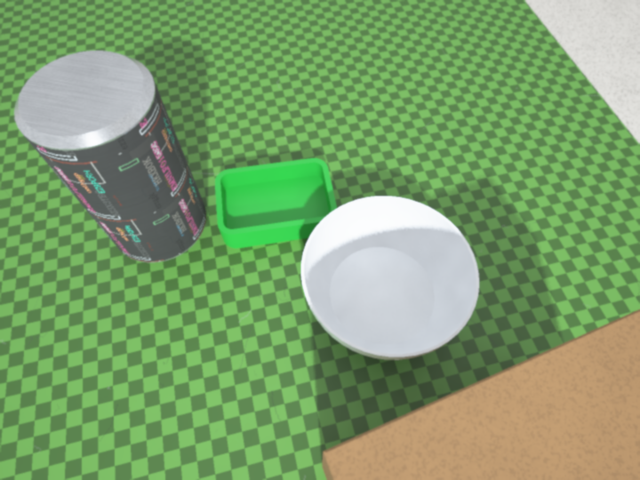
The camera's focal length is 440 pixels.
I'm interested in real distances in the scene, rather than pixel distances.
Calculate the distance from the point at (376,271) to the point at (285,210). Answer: around 3 in
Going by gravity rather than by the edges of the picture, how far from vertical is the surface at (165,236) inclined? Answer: around 0 deg
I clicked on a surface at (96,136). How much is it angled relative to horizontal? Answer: around 44 deg
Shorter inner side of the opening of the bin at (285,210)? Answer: around 2 in
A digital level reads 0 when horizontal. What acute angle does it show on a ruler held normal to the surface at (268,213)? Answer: around 90 deg
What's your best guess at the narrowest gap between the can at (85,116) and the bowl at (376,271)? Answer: around 3 in
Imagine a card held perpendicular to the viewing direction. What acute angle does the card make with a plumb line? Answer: around 61 deg
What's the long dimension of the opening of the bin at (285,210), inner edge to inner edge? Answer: around 3 in
